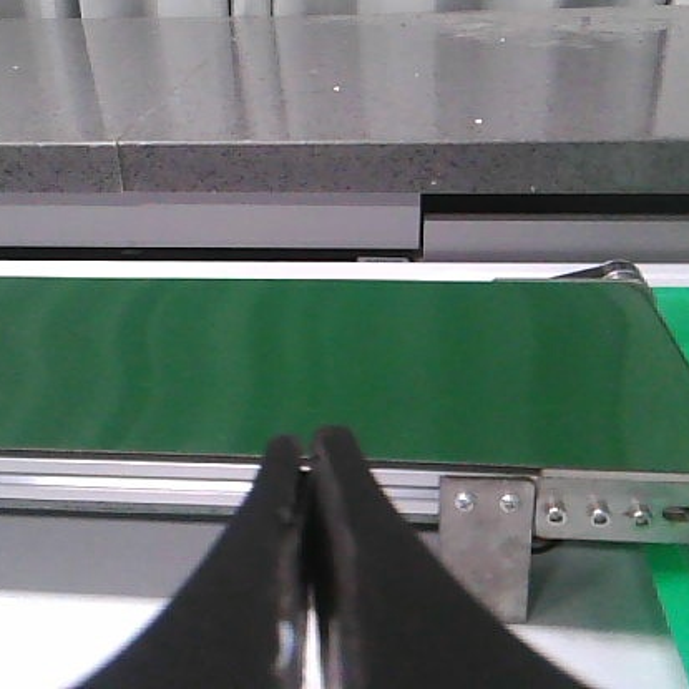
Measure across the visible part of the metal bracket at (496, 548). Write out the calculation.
Physical size: about 3.2 cm
Endpoints: (441, 546), (530, 550)
Apparent size = sqrt((530 - 441)^2 + (550 - 546)^2) = 89 px
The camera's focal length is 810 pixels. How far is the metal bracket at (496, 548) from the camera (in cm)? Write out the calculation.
Depth = focal length * physical size / apparent size = 810 * 3.2 / 89 = 29.1 cm
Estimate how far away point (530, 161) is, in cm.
56.7
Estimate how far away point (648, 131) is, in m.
0.57
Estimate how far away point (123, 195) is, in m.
0.62
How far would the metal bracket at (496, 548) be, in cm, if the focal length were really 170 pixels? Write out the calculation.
Depth = focal length * physical size / apparent size = 170 * 3.2 / 89 = 6.1 cm
